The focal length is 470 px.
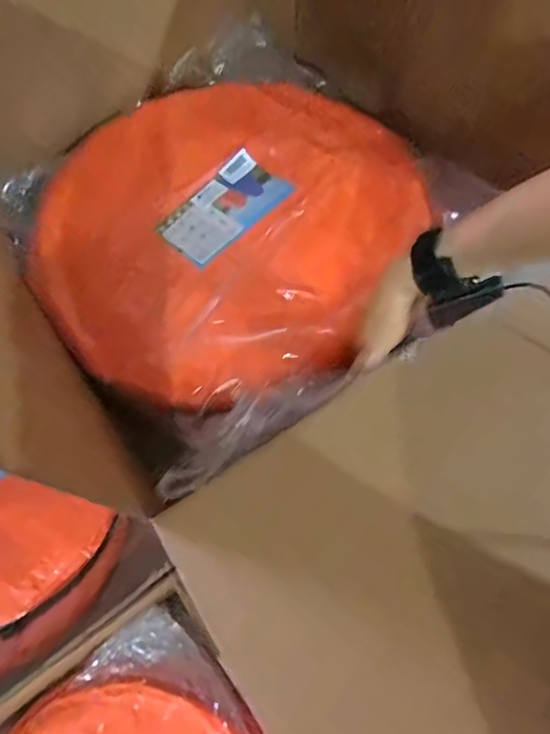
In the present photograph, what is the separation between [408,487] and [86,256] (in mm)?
538

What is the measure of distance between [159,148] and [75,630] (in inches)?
30.79

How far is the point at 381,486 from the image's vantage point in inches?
25.46

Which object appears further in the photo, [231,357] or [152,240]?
[152,240]

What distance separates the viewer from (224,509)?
0.399 metres

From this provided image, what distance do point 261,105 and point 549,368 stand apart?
21.65 inches

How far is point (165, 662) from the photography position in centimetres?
75.5

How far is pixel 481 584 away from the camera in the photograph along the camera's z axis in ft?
1.215

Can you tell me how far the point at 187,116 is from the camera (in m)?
0.726

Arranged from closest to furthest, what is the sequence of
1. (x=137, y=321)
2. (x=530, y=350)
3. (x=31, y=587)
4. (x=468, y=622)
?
(x=468, y=622)
(x=530, y=350)
(x=137, y=321)
(x=31, y=587)

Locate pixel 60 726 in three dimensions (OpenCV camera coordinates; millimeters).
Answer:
(-338, 565, 741)

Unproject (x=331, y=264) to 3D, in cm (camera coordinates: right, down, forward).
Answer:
(7.2, -12.9, 59.3)

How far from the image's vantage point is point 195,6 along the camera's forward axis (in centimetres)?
87.6

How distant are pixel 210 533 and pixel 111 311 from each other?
0.336 m

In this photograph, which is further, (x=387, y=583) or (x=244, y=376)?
(x=244, y=376)

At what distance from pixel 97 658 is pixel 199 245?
678mm

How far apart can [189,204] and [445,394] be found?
429mm

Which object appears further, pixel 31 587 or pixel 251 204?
pixel 31 587

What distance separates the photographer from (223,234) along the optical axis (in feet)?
2.041

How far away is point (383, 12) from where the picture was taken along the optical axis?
74.8 centimetres

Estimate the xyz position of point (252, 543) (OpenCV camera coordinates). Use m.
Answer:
(-0.018, 0.146, 0.389)

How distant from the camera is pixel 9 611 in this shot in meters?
0.785

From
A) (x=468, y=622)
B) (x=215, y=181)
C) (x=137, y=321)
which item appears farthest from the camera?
(x=215, y=181)
